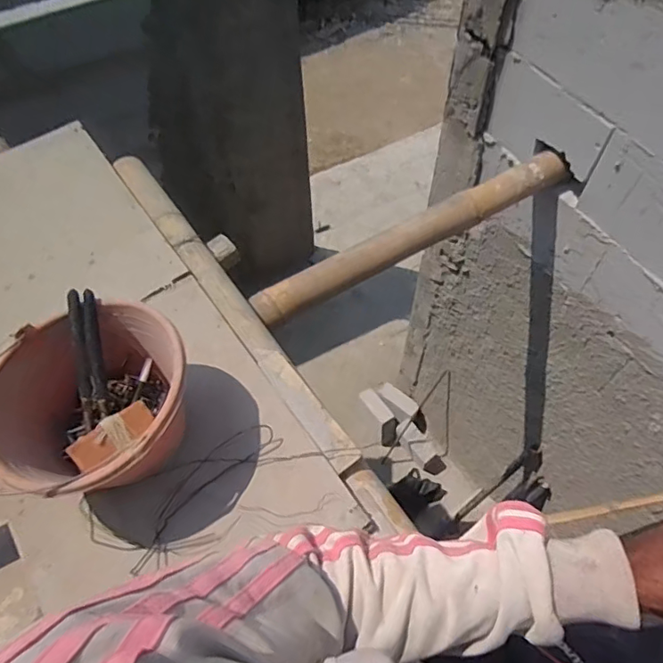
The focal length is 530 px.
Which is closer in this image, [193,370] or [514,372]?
[193,370]

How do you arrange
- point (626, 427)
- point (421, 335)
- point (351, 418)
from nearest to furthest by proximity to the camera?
point (626, 427) → point (421, 335) → point (351, 418)

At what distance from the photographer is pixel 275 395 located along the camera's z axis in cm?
78.3

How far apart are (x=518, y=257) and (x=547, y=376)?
371mm

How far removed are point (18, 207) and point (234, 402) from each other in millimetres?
636

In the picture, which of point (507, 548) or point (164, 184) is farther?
point (164, 184)

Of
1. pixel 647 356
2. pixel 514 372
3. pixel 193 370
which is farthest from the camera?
pixel 514 372

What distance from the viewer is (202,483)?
27.74 inches

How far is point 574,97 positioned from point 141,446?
99.1 cm

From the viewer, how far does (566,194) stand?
45.65 inches

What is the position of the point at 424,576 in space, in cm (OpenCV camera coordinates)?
(6.5, 17.2, 37.3)

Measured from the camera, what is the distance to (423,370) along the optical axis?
7.494 feet

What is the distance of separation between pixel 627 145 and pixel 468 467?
166.0 centimetres

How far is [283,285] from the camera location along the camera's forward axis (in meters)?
0.993

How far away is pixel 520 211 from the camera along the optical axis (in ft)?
4.249

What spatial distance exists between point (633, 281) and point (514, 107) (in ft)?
1.486

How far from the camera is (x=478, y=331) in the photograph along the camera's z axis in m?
1.740

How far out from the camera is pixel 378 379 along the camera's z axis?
2826 mm

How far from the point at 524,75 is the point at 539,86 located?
43mm

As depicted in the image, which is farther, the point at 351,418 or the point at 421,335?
the point at 351,418

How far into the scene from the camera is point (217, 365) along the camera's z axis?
0.812 metres

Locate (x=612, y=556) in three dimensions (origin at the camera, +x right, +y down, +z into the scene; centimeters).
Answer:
(18.2, 14.5, 34.3)

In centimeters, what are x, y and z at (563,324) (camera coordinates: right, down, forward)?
(59.1, -1.7, 135.3)
